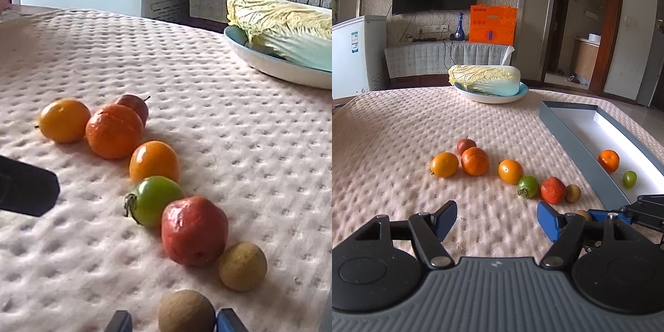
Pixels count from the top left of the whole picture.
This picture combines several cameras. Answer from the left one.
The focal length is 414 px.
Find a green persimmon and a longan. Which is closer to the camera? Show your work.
Green persimmon: at (157, 201), depth ≈ 21.7 cm
Longan: at (242, 266), depth ≈ 18.6 cm
Comparison: 18.6 < 21.7
Closer: longan
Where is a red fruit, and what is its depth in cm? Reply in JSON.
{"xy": [195, 231], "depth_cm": 19.2}
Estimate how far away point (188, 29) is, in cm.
57.5
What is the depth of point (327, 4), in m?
1.47
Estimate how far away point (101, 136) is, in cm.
26.5
